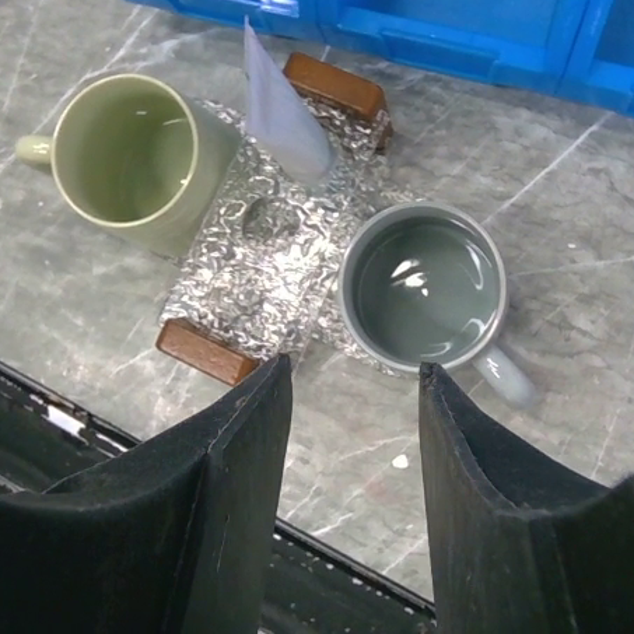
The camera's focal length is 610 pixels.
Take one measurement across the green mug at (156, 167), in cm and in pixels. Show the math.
Physical size ≈ 10.0 cm
Opposite edges: (60, 118), (213, 197)
Size in the image = √((213 - 60)² + (197 - 118)²) = 172 px
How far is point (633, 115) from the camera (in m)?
0.377
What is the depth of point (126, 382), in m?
0.433
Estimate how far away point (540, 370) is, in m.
0.397
